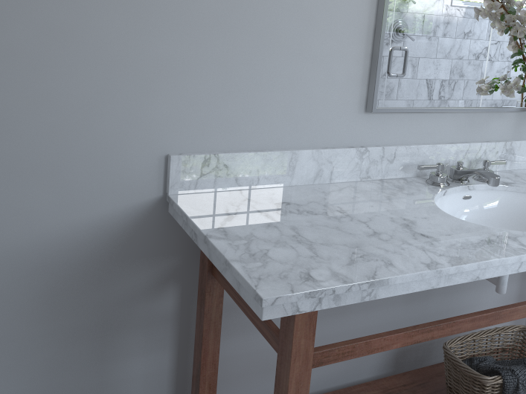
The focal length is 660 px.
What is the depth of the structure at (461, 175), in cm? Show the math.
Endpoints: (418, 165), (499, 164)
Physical size ≈ 26.9 cm
Size in the image = √((499 - 418)² + (165 - 164)²) = 81 px
Depth = focal length × physical size / size in the image = 660 × 26.9 / 81 = 219.2 cm
